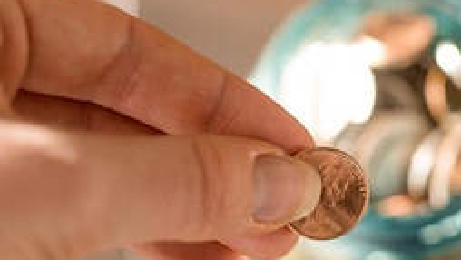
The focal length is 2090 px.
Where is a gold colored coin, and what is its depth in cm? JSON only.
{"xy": [334, 195], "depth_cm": 44.8}
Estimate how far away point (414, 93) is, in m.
0.475
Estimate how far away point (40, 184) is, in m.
0.394
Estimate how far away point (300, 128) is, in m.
0.460
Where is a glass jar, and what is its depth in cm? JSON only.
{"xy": [432, 168], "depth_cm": 46.6}
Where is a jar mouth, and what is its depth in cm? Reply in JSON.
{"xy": [356, 91], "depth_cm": 47.3}
